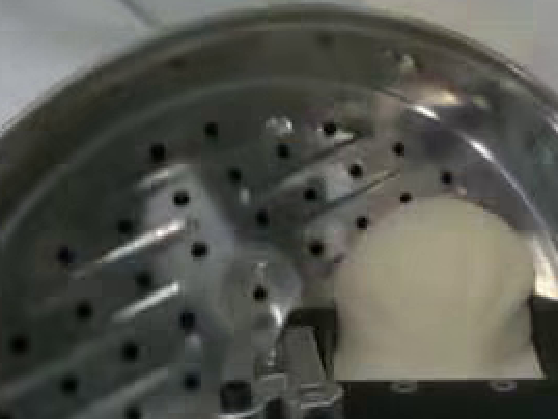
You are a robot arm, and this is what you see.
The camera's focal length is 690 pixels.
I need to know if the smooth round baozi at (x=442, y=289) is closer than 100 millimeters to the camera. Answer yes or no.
No
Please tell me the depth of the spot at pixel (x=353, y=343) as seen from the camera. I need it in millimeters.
232 millimeters
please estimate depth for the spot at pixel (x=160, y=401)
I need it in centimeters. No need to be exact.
29 centimeters
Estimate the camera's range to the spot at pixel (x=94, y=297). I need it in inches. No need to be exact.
11 inches
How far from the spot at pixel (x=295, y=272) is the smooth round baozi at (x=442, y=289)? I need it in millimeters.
90 millimeters
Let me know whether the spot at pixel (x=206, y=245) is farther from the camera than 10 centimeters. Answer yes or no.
Yes
